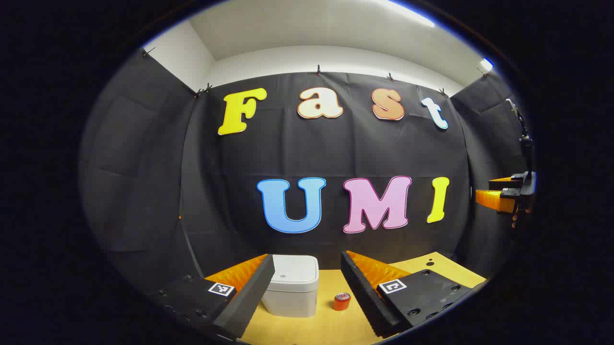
Operator: Looking at this photo, is pixel (181, 224) farther from the camera than pixel (294, 289)? (Y/N)
Robot: Y.
Operator: how far away is the black cloth booth wall at (336, 153) from the camera in this shot
Robot: Approximately 73 centimeters.
Operator: In this picture, how far from the camera is pixel (224, 113)?
Robot: Approximately 77 centimeters.
Operator: Is pixel (193, 160) more distant from the camera than 110 centimeters? (Y/N)
Robot: N.
Operator: Please determine how far apart pixel (299, 128) and the black cloth booth wall at (336, 153) are.
Robot: Approximately 24 centimeters.
Operator: From where this photo was taken, how far away is pixel (180, 219)?
Robot: Approximately 60 centimeters.
